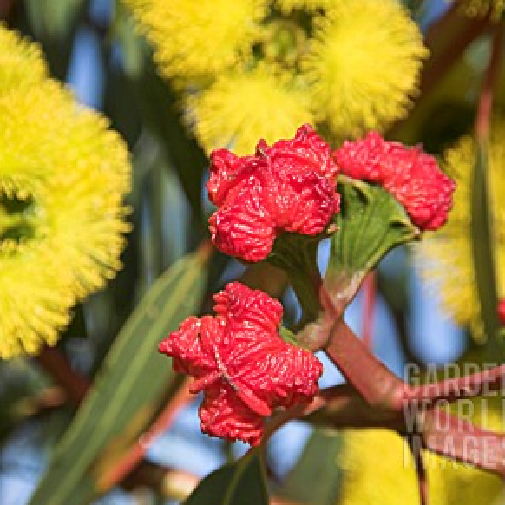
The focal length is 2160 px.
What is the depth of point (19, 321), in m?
0.421
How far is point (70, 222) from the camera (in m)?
0.432
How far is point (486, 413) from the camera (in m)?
0.469
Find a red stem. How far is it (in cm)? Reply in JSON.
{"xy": [490, 84], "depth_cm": 48.5}
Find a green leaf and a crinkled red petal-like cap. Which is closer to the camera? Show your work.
Green leaf: pixel (485, 245), depth ~ 46.8 cm
Crinkled red petal-like cap: pixel (242, 363), depth ~ 38.4 cm
Depths: 38.4 < 46.8
Answer: crinkled red petal-like cap
